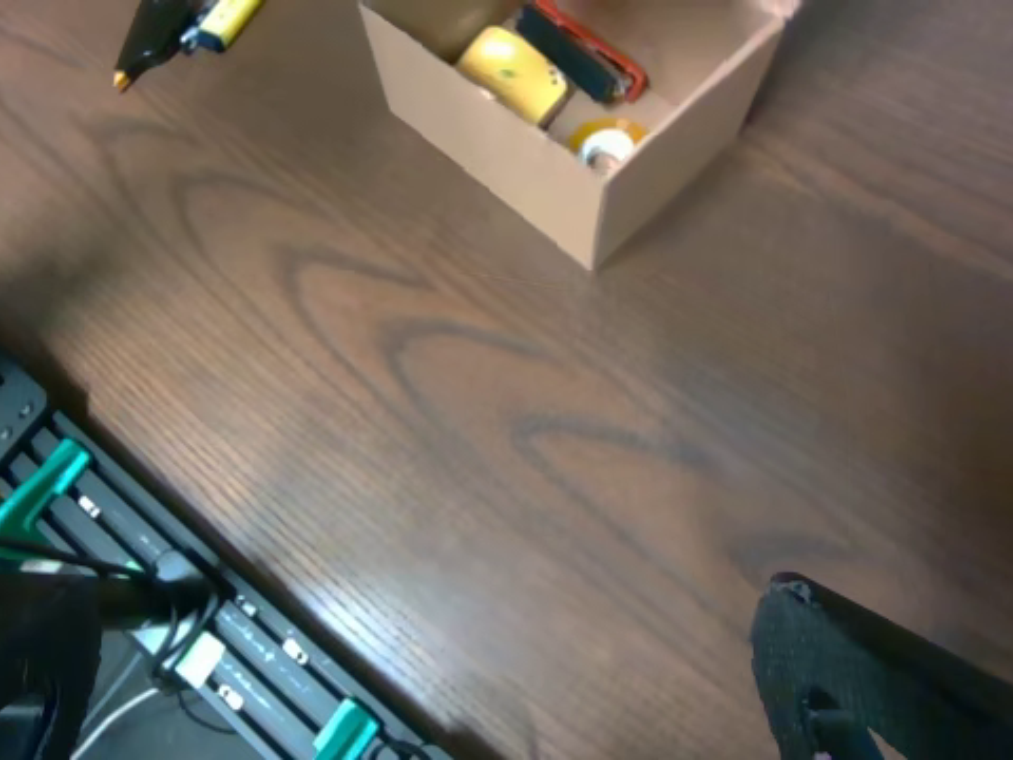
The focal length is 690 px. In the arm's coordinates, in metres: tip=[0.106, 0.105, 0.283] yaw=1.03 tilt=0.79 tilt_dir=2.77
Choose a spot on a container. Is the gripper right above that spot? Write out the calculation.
Container: at (674, 146)
Spot straight below the gripper: (510, 628)
Gap right in the picture ≈ 0.098 m
Gap up in the picture ≈ 0.242 m
Picture right, in the arm's axes = (cos(yaw), sin(yaw)) = (cos(1.03), sin(1.03)) = (0.515, 0.857)
Picture up, in the arm's axes = (-sin(yaw), cos(yaw)) = (-0.857, 0.515)
Move = gap right × picture right + gap up × picture up = 0.098 × (0.515, 0.857) + 0.242 × (-0.857, 0.515) = (-0.157, 0.209) m
New position = tip + move = (0.106, 0.105) + (-0.157, 0.209) = (-0.051, 0.314) m
Length of the move = √((-0.157)² + 0.209²) = 0.261 m
Lined up (within 0.02 m)? 0.261 ≥ 0.02, so no
